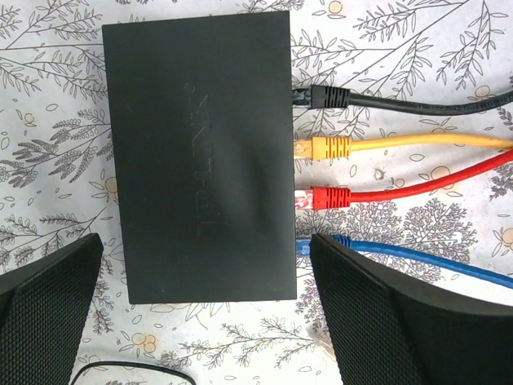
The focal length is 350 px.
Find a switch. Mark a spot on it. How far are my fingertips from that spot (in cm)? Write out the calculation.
Where the fingertips would meet: at (206, 237), depth ≈ 14.9 cm
Switch: at (203, 152), depth ≈ 19.2 cm
Forward = object depth - fingertip depth = 19.2 - 14.9 = 4.3 cm
Right of the fingertips ≈ -0.3 cm
Down from the fingertips ≈ -4.1 cm
Distance = sqrt(forward^2 + right^2 + down^2) = sqrt(4.3^2 + (-0.3)^2 + (-4.1)^2) = 5.9 cm
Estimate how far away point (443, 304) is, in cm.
7.1
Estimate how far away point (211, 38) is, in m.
0.182
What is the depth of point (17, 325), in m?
0.083
